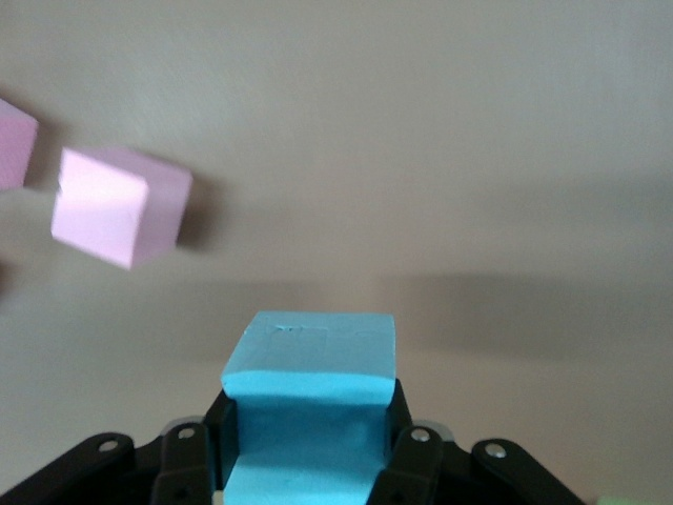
The camera's distance to the spot at pixel [41, 84] is greater than its distance to the spot at pixel [348, 397] by 18 cm.
Relative to the camera, the light blue block near [311, 359] sits at a depth of 14 cm.
The spot at pixel [341, 311] is at a depth of 32 cm.
Looking at the spot at pixel [251, 138] and the spot at pixel [82, 330], what sits nearer the lens is the spot at pixel [251, 138].
The distance between the camera and the spot at pixel [77, 417] comes out to 40 cm.
